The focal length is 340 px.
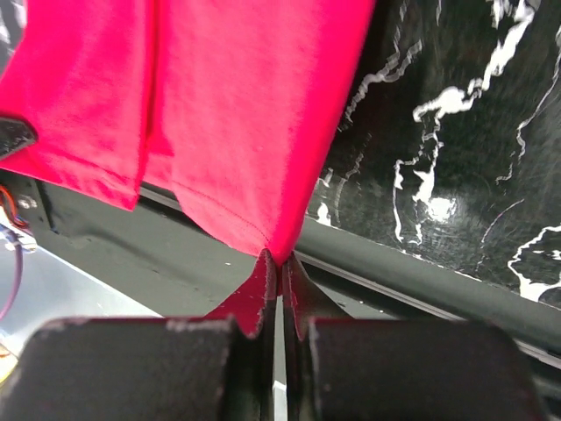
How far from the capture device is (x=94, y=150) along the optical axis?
8.41 inches

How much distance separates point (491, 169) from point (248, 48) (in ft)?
0.402

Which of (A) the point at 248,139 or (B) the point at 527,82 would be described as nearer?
(B) the point at 527,82

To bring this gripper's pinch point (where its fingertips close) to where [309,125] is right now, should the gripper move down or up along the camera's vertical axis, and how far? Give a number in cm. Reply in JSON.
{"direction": "up", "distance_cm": 6.0}

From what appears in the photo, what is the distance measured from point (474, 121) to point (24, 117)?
0.245 m

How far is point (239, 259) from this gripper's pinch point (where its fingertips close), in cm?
9.8

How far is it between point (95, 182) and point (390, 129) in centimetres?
18.2

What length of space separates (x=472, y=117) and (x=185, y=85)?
0.143 metres

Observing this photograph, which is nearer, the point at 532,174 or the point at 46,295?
the point at 532,174

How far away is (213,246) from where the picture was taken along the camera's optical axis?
0.818ft

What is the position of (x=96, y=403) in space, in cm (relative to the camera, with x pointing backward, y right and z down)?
(-3.0, -1.6, 1.7)

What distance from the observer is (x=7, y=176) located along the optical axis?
349 millimetres

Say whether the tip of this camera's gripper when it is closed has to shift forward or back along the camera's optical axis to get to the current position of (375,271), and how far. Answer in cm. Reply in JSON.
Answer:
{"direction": "forward", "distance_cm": 4.4}

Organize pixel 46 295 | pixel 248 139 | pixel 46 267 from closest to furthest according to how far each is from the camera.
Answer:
pixel 248 139 < pixel 46 267 < pixel 46 295

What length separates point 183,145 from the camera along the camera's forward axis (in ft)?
0.650

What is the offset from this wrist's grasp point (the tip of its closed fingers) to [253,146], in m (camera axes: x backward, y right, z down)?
(-0.026, -0.014, -0.054)

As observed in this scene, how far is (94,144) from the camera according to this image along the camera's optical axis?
0.698ft

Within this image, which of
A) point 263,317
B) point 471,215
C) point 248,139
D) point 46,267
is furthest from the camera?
point 46,267

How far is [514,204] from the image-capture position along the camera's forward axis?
145mm

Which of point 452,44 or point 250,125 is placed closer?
point 452,44

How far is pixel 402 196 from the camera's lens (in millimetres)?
168

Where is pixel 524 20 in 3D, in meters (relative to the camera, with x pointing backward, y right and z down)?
(-0.118, 0.084, -0.067)

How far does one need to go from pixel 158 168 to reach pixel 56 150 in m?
0.066

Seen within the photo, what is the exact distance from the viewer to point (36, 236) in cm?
38.6

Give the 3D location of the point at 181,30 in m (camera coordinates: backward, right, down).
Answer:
(-0.178, -0.053, -0.096)

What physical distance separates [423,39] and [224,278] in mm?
198

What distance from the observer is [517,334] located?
171mm
